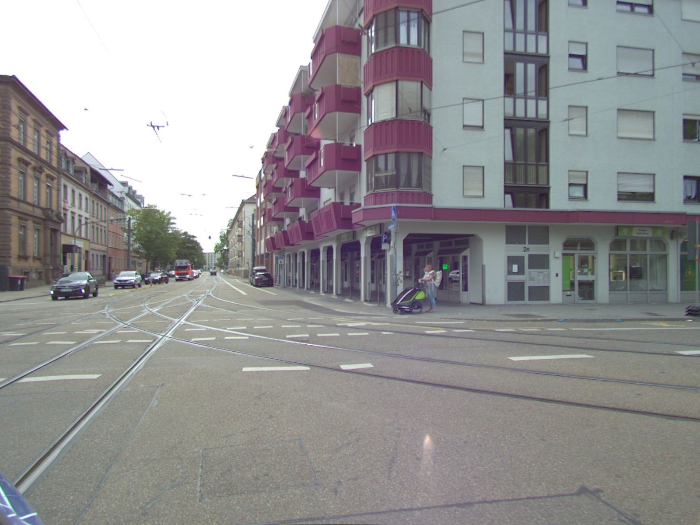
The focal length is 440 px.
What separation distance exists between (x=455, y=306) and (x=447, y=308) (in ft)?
3.55

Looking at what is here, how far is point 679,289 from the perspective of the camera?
2002 cm

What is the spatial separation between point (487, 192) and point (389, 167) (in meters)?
4.38

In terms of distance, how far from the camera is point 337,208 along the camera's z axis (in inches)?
815

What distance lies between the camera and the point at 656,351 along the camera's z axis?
7.80 metres

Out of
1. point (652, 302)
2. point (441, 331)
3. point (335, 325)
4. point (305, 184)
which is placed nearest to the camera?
point (441, 331)

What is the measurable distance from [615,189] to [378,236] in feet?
34.8

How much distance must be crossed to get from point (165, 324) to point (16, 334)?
3134mm

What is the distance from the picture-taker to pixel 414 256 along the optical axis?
23727mm

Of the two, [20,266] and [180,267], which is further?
[180,267]

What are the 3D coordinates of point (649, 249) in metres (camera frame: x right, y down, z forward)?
(13.45, -0.57, 19.98)

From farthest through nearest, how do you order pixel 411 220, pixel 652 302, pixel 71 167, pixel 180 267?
1. pixel 180 267
2. pixel 71 167
3. pixel 652 302
4. pixel 411 220

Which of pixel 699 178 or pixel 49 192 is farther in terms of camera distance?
pixel 49 192

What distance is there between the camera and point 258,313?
48.5 ft

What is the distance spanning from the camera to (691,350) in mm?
7909

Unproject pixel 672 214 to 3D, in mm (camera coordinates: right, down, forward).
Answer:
(13496, -1966, 18623)

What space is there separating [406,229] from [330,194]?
9.93 m

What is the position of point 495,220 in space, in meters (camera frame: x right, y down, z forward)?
(5.97, -1.68, 18.04)

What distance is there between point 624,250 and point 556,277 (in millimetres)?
6248

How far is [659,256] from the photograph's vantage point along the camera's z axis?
2059 centimetres

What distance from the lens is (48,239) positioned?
3877 cm

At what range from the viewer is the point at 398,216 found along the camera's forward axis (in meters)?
16.4

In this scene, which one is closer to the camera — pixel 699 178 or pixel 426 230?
pixel 426 230
